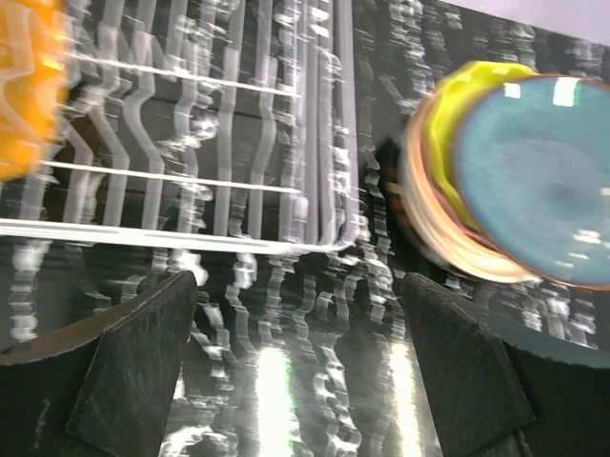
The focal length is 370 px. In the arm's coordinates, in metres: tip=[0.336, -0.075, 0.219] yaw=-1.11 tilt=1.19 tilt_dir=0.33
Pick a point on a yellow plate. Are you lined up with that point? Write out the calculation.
Yellow plate: at (32, 26)
Spot straight below the gripper: (229, 317)
Offset right in the image ≈ -0.171 m
Offset up in the image ≈ 0.201 m
Image right, in the arm's axes = (cos(yaw), sin(yaw)) = (cos(-1.11), sin(-1.11)) = (0.445, -0.896)
Image up, in the arm's axes = (-sin(yaw), cos(yaw)) = (0.896, 0.445)
Move = offset right × image right + offset up × image up = -0.171 × (0.445, -0.896) + 0.201 × (0.896, 0.445) = (0.104, 0.243) m
Target = tip + move = (0.336, -0.075) + (0.104, 0.243) = (0.440, 0.168) m
Distance to move = √(0.104² + 0.243²) = 0.264 m
Lined up (within 0.02 m)? 0.264 ≥ 0.02, so no
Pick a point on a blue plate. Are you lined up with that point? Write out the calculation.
Blue plate: at (532, 145)
Spot straight below the gripper: (229, 317)
Offset right in the image ≈ 0.270 m
Offset up in the image ≈ 0.168 m
Image right, in the arm's axes = (cos(yaw), sin(yaw)) = (cos(-1.11), sin(-1.11)) = (0.445, -0.896)
Image up, in the arm's axes = (-sin(yaw), cos(yaw)) = (0.896, 0.445)
Move = offset right × image right + offset up × image up = 0.270 × (0.445, -0.896) + 0.168 × (0.896, 0.445) = (0.271, -0.167) m
Target = tip + move = (0.336, -0.075) + (0.271, -0.167) = (0.607, -0.242) m
Distance to move = √(0.271² + (-0.167)²) = 0.318 m
Lined up (within 0.02 m)? 0.318 ≥ 0.02, so no
